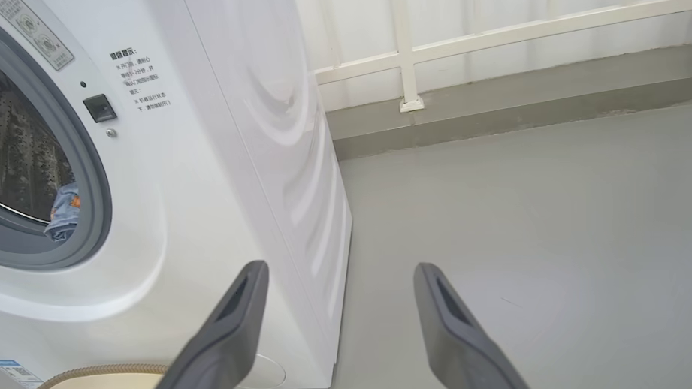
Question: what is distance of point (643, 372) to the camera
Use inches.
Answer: 16.8 inches

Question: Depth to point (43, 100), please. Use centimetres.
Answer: 30.0 centimetres

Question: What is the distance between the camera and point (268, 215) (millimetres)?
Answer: 377 millimetres

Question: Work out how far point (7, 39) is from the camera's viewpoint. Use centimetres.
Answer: 27.9 centimetres

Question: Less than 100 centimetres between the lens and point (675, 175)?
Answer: yes

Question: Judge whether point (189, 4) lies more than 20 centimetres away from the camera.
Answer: yes

